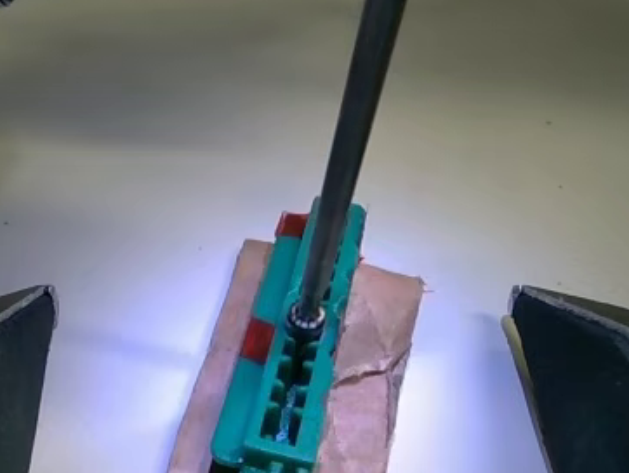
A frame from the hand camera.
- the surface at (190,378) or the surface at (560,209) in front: surface at (190,378)
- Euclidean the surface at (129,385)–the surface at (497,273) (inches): 2.5
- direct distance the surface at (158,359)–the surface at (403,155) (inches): 2.6
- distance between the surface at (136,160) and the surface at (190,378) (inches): 1.9
